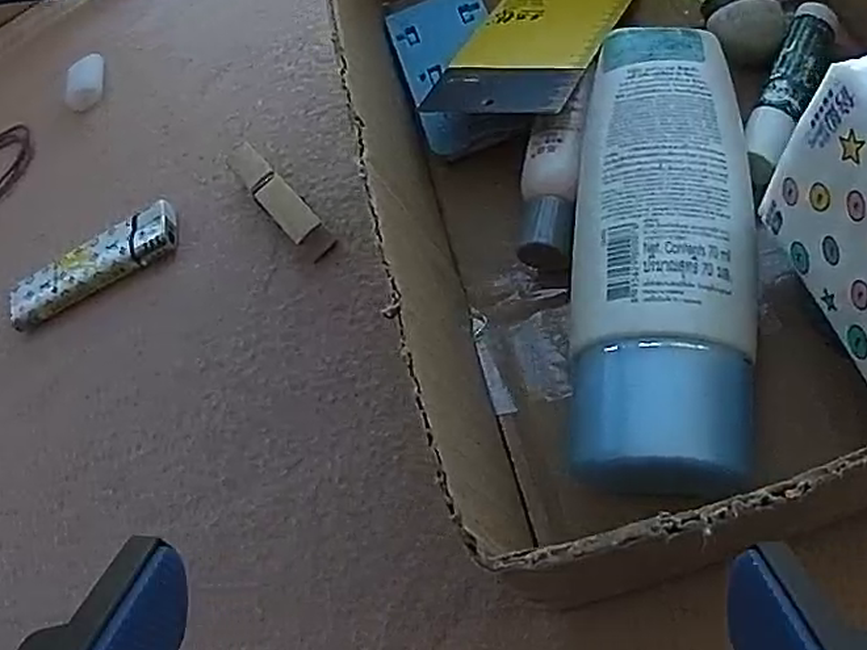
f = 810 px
> Suppose two grippers wait at opposite side edges of the image. Which one, left or right, has the shorter reach to the big white bottle at [664, 217]?
right
> For a vector drawn from the small white cap at [88, 74] to the big white bottle at [664, 217] in image coordinates, does its horizontal component point left or right?
right
> Which side edge, right or left, could the small white cap at [88, 74] reach with the shorter sideways trip?
left
